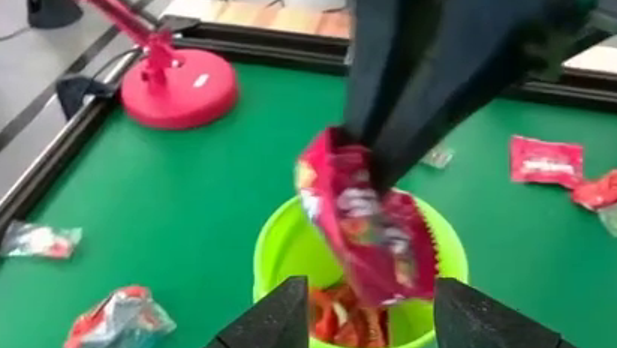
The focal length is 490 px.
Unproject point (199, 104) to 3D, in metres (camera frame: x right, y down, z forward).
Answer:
(-0.133, -0.085, 0.613)

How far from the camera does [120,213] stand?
1.684 ft

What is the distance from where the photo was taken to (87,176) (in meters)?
0.554

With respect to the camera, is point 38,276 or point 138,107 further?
point 138,107

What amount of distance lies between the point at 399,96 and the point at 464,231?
0.371m

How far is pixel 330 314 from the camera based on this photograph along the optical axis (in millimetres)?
368

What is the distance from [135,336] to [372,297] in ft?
1.059

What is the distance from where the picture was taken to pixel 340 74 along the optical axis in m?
0.697

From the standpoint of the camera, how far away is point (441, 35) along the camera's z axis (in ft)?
0.450

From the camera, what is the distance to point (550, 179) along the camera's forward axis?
1.775 feet

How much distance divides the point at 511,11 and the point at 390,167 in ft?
0.177

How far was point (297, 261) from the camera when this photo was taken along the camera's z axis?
0.394 m

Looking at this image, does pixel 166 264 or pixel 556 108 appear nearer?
pixel 166 264

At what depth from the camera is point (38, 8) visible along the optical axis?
8.339 feet

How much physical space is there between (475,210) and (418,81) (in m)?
0.404

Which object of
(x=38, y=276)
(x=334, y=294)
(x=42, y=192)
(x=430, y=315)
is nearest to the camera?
(x=430, y=315)

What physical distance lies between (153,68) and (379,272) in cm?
54.3

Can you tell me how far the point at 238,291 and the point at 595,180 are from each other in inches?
16.48

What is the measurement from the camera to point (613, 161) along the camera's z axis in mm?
570

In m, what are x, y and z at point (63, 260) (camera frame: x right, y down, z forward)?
(-0.235, 0.083, 0.470)

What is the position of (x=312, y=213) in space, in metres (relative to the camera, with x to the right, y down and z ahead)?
(0.001, 0.012, 0.141)

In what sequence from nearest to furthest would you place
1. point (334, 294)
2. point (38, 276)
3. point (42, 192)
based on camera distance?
point (334, 294)
point (38, 276)
point (42, 192)

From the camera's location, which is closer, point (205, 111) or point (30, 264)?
point (30, 264)
